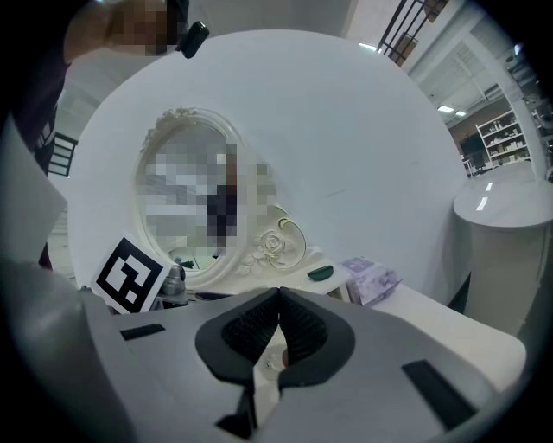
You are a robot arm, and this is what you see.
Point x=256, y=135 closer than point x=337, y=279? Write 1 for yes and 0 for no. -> 0
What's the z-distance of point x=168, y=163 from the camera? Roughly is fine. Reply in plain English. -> That's 41 cm.
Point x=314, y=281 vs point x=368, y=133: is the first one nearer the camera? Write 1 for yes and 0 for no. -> 1
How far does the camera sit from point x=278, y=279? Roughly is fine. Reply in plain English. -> About 34 cm from the camera.
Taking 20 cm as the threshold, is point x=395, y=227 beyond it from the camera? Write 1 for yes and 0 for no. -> 1
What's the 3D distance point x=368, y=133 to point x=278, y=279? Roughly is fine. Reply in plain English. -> About 60 cm apart.
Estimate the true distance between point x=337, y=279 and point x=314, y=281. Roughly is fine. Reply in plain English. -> Best guess: 5 cm.
